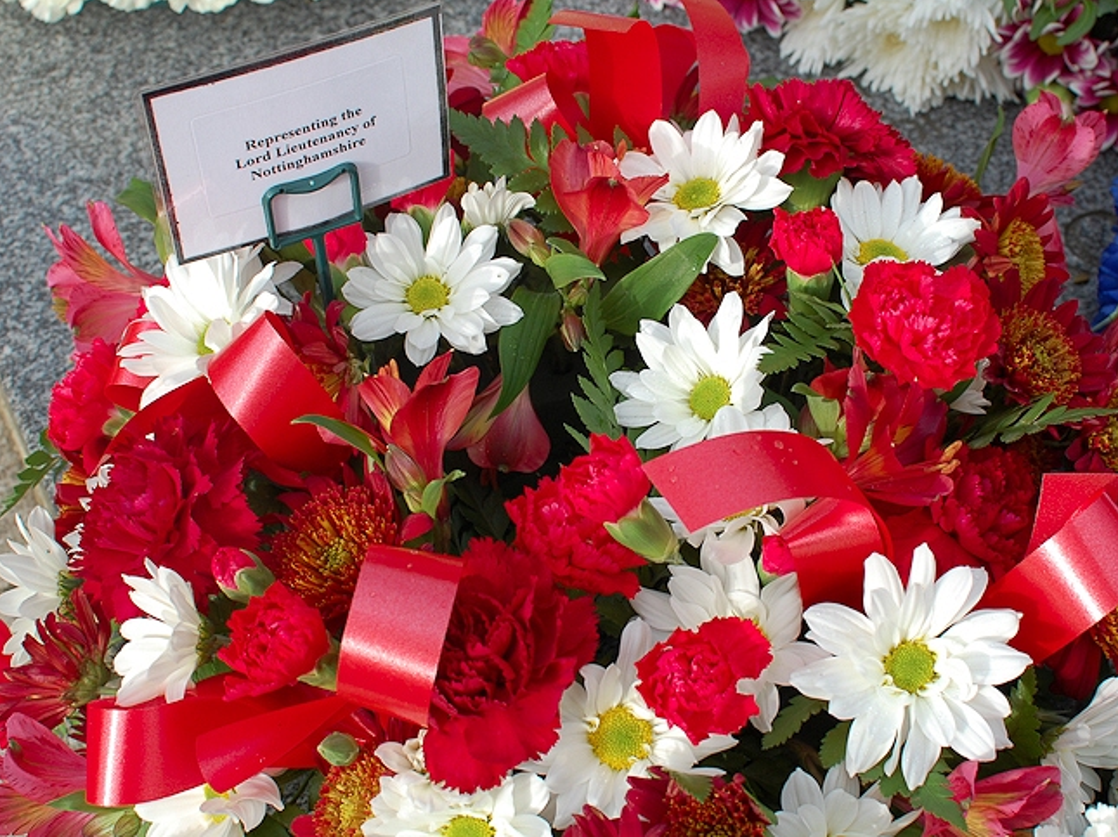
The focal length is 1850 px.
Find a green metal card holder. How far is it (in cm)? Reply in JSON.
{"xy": [319, 227], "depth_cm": 61.2}
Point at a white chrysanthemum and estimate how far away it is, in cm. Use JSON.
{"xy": [916, 668], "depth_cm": 52.5}
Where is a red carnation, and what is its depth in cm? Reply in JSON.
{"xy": [503, 668], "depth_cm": 51.4}
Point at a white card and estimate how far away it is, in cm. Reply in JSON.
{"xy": [300, 134], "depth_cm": 58.7}
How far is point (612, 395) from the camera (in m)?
0.597
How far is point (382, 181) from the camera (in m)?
0.616
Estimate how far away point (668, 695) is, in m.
0.506
